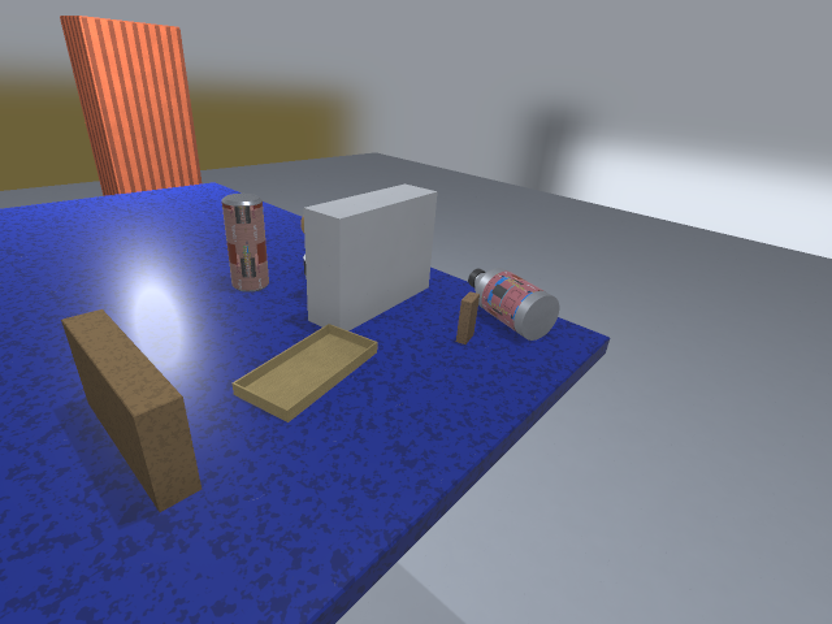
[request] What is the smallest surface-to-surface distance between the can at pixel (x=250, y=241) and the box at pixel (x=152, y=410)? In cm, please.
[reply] 23.9
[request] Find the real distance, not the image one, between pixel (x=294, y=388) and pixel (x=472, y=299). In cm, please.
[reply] 23.5
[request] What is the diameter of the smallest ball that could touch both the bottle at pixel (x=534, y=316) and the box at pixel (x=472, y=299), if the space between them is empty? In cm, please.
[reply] 3.8
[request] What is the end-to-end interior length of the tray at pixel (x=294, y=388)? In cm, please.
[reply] 14.8
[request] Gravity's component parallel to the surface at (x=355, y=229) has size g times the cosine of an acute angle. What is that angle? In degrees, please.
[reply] 0
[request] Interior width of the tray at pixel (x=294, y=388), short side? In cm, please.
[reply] 7.0
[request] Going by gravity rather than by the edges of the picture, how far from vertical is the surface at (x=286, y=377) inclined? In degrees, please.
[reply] 90
